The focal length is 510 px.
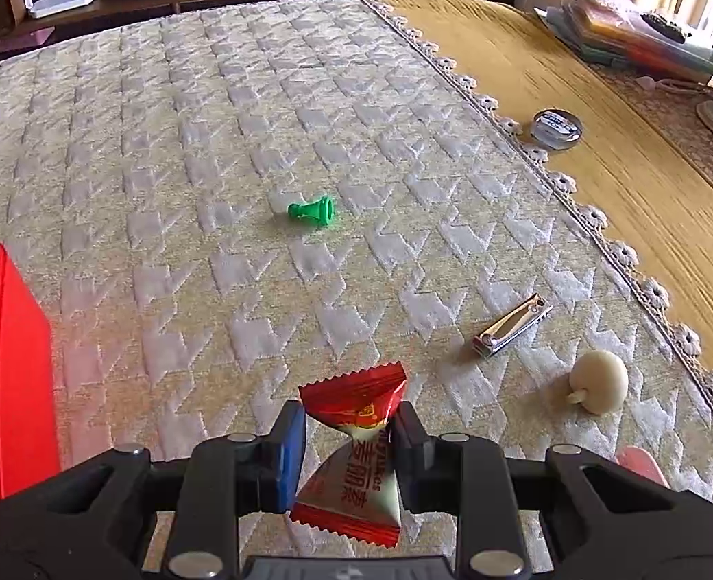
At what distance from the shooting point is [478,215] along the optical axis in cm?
30.9

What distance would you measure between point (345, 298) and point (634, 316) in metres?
0.168

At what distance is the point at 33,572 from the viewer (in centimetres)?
4.9

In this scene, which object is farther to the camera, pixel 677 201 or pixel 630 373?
pixel 677 201

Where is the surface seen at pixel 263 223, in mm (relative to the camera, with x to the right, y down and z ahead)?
(-53, -38, 291)

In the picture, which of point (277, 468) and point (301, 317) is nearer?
point (277, 468)

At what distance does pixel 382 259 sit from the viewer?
0.280 metres

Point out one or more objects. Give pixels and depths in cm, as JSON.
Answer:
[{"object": "red-and-white wrapped candy", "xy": [352, 467], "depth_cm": 12.6}, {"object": "green chess pawn", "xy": [312, 209], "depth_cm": 29.0}, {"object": "cream knob", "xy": [598, 383], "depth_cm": 21.9}]

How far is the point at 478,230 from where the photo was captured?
301 millimetres

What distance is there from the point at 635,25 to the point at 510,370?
1.587 feet

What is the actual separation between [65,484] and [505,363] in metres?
0.210

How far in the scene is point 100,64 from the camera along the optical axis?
1.327 feet

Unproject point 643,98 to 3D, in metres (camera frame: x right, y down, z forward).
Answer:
(0.305, -0.202, 0.457)

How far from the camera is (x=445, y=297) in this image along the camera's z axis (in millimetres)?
267

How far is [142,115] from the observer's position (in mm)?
354

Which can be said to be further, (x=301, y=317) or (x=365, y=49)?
(x=365, y=49)

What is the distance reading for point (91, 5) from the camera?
1300mm

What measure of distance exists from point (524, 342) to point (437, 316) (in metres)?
0.047
